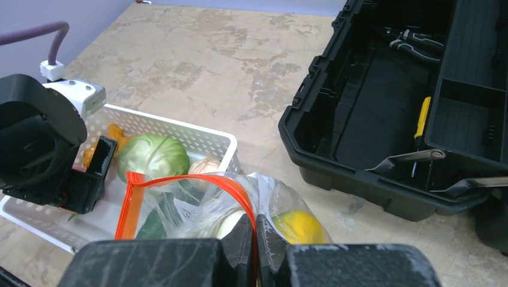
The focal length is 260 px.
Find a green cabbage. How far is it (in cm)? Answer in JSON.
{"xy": [152, 155], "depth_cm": 34.9}
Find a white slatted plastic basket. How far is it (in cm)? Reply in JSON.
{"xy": [90, 227], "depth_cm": 41.0}
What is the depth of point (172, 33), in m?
0.675
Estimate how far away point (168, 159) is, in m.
0.359
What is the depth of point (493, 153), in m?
0.225
